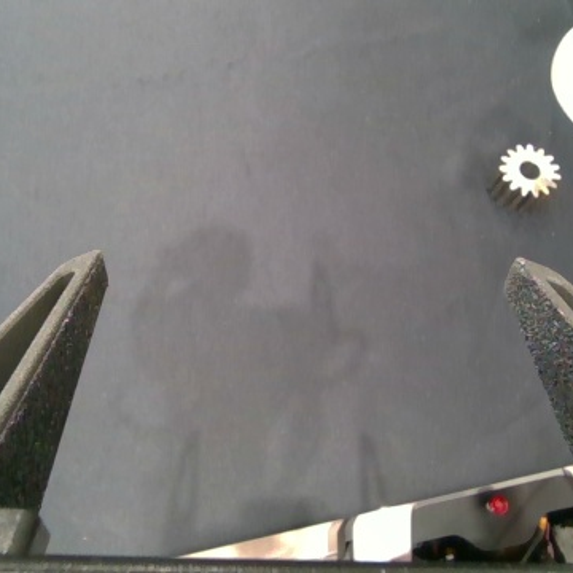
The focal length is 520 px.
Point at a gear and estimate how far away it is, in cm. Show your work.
Position in the image: (527, 177)
Edge pixels: (514, 208), (538, 149)
Apparent size = sqrt((538 - 514)**2 + (208 - 149)**2) = 64 px
Real size ~ 4.4 cm
Distance = focal length * real size / apparent size = 520 * 4.4 / 64 = 35.8 cm
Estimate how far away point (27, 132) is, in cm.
40.1
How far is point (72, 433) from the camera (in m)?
0.326
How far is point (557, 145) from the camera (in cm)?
39.8
